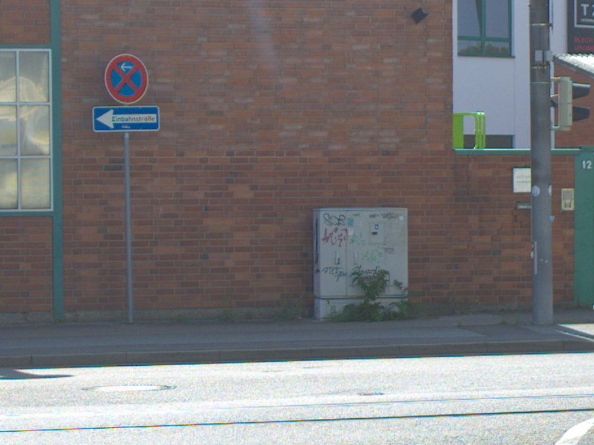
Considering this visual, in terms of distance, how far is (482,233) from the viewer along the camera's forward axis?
28.4 meters

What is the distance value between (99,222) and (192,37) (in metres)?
2.52

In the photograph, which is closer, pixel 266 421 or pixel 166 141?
pixel 266 421

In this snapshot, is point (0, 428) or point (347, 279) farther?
point (347, 279)

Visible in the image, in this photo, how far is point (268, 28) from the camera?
27740 millimetres

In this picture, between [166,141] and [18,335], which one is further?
[166,141]

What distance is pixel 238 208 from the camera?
2771cm

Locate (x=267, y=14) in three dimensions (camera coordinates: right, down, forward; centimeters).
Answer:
(-37, -256, 2776)

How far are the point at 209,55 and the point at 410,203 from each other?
306 cm

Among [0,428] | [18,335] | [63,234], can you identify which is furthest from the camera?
[63,234]

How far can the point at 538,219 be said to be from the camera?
28496 millimetres

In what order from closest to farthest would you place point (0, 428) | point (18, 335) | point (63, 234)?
point (0, 428), point (18, 335), point (63, 234)

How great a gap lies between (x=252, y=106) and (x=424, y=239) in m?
2.70

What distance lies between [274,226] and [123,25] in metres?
3.08

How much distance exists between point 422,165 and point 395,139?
1.57ft

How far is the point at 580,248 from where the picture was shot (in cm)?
2860

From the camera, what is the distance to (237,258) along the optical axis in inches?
1092

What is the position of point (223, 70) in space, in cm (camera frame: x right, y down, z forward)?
(-91, -186, 2764)

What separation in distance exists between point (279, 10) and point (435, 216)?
323 cm

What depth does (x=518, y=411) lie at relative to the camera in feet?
48.3

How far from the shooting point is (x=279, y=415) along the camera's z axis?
14535mm

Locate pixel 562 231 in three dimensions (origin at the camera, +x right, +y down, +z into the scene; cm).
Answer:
(317, 11, 2682)

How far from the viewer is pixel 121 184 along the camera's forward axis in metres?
27.4
